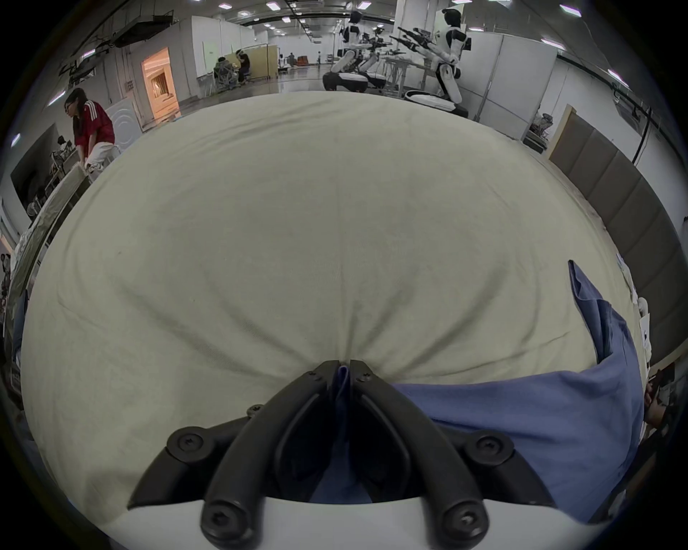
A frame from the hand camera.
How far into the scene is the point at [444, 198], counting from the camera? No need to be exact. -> 17 cm.
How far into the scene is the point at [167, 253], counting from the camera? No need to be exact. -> 12 cm.
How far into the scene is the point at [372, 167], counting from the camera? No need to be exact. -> 19 cm.
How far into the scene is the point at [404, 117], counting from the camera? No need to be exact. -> 34 cm.
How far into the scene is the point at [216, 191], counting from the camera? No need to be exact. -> 16 cm.
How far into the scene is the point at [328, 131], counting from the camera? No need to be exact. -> 25 cm.
